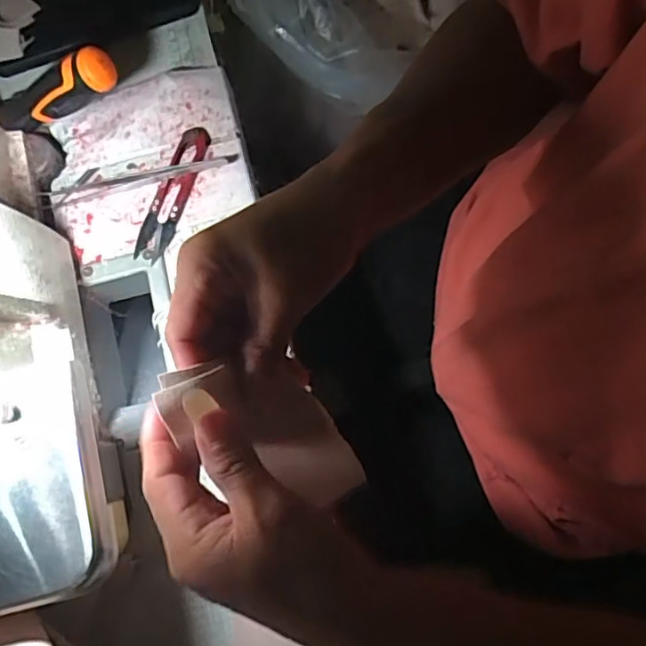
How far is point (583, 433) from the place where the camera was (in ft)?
1.15

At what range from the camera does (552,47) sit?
29.8 centimetres

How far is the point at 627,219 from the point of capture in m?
0.28

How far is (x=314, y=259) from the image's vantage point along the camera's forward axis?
25.9 centimetres

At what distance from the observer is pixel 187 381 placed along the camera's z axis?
0.812ft

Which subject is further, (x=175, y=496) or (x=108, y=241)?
(x=108, y=241)

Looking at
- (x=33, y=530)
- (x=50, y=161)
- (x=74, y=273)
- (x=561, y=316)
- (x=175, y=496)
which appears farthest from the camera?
(x=50, y=161)

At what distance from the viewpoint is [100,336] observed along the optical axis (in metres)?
0.45

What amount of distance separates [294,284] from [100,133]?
0.888 feet

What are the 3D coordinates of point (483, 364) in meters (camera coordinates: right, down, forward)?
(0.114, 0.029, 0.424)

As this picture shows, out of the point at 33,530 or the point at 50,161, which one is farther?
the point at 50,161

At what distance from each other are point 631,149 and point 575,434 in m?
0.17

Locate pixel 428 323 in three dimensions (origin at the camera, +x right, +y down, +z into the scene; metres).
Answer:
(0.096, 0.000, 0.541)

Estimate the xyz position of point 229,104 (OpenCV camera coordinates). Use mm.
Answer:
(-71, -166, 451)

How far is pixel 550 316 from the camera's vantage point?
0.34 m

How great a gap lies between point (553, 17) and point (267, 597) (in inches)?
11.70

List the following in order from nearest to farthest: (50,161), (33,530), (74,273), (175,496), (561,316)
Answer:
(175,496)
(33,530)
(561,316)
(74,273)
(50,161)

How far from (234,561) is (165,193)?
0.965 ft

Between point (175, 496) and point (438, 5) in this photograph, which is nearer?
point (175, 496)

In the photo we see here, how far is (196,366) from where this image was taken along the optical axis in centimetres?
25.0

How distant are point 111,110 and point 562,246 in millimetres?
331

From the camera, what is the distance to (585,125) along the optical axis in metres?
0.30

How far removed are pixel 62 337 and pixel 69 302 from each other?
0.093 feet
